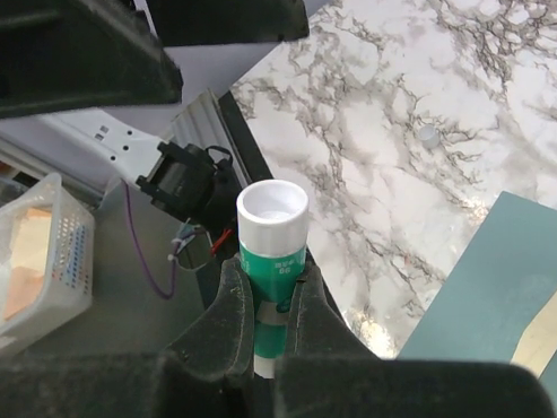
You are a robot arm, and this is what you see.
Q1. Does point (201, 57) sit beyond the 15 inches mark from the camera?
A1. yes

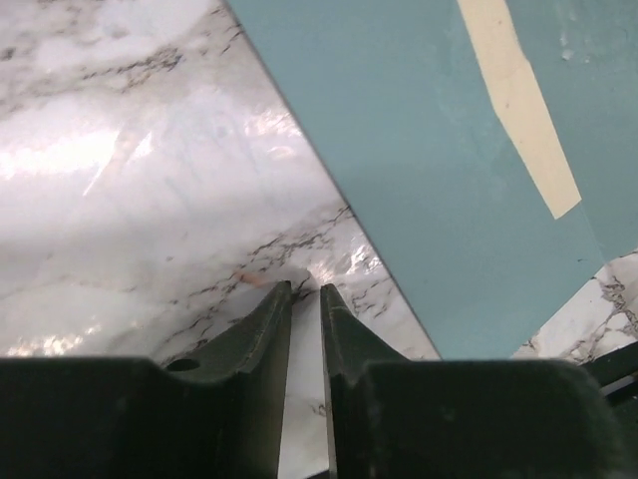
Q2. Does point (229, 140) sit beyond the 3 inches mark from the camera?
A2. yes

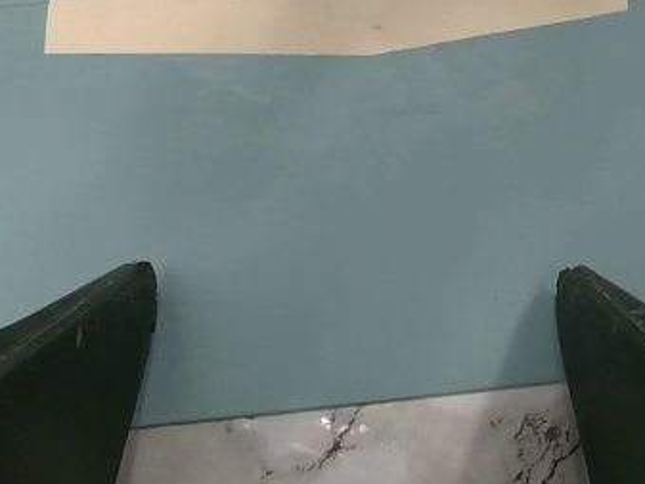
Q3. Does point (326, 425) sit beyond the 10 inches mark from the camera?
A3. no

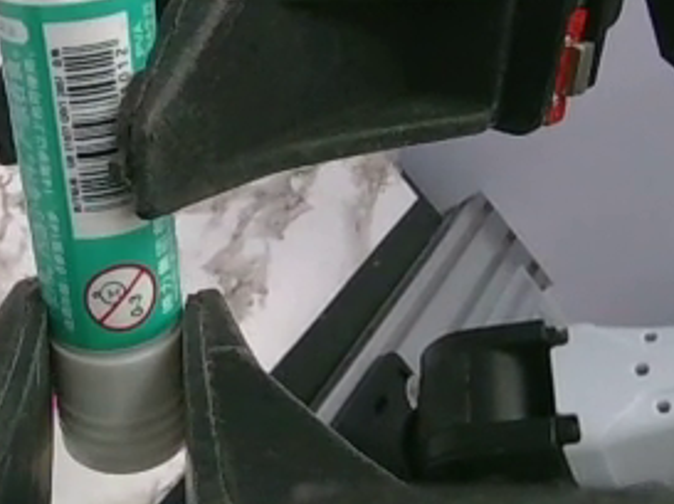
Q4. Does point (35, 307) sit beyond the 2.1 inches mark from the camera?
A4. yes

